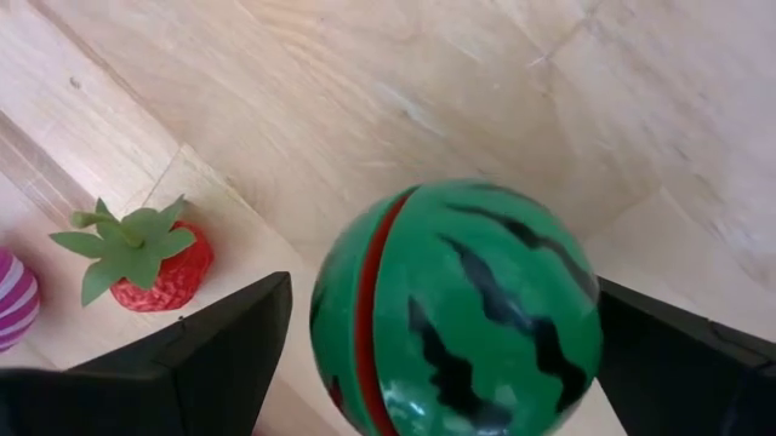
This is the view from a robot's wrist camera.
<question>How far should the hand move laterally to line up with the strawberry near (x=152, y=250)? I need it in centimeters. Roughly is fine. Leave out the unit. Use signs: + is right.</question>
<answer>-8</answer>
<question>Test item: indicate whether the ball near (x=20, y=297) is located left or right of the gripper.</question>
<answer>left</answer>
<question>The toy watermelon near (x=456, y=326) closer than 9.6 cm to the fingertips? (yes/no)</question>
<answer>yes</answer>
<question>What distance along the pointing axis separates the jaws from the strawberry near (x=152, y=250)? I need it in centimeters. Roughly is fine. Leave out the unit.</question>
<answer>1</answer>
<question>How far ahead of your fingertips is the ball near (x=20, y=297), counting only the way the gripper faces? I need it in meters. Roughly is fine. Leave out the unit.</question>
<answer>0.04</answer>
